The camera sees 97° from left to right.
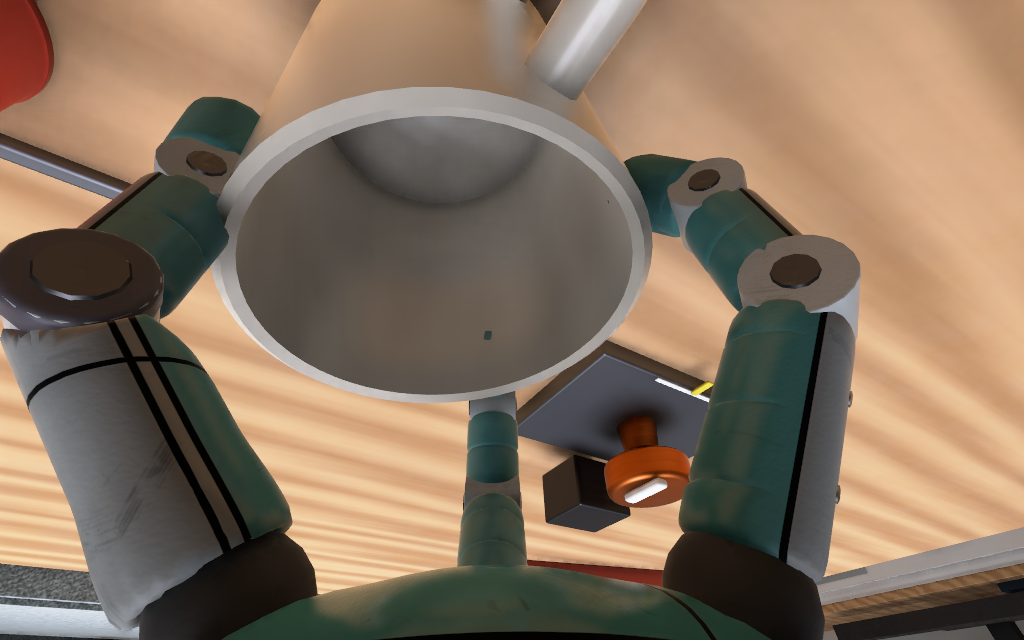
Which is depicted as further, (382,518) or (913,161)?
(382,518)

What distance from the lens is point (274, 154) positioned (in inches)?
2.56

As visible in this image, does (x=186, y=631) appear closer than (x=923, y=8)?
Yes

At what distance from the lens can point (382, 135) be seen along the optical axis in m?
0.152

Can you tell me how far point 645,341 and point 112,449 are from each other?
238 millimetres

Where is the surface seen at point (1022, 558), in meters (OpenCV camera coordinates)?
(1.677, 0.783, 1.489)

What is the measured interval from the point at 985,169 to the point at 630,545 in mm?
478

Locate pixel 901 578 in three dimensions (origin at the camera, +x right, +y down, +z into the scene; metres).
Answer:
(1.483, 0.984, 1.726)

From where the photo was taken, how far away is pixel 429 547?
20.25 inches

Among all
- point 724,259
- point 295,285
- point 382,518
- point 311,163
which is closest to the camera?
point 724,259

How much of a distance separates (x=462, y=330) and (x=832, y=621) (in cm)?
274.1

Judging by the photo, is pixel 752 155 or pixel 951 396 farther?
pixel 951 396

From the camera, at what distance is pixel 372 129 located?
0.493ft

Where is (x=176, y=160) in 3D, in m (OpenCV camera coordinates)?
(-0.053, -0.025, 0.071)

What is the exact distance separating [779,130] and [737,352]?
14.5cm

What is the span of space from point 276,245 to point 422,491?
13.38 inches

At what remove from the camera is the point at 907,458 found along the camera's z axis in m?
0.375

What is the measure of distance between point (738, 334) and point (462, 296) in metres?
0.096

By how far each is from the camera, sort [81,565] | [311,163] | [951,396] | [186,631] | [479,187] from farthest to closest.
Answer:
[81,565] → [951,396] → [479,187] → [311,163] → [186,631]

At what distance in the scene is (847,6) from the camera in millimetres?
138

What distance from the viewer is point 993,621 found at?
1.530 m

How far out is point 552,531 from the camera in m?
0.485

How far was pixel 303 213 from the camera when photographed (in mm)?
122
